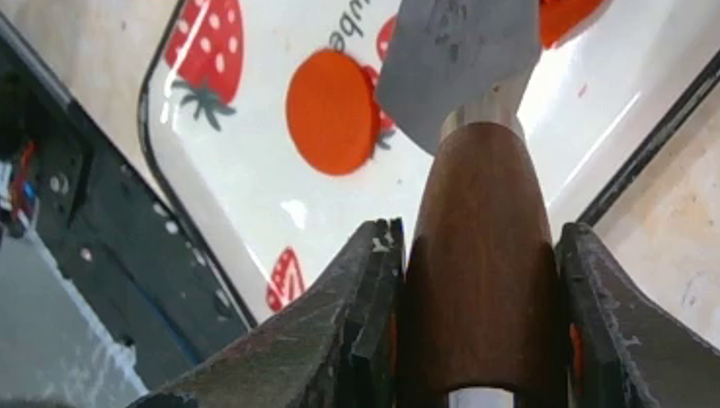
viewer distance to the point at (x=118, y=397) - 631 millimeters
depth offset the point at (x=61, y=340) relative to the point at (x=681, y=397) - 609 millimeters
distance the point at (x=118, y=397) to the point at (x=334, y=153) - 294 millimeters
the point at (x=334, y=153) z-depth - 434 millimeters
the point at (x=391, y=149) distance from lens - 408 millimeters
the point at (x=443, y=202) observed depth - 138 millimeters
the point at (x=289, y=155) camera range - 463 millimeters
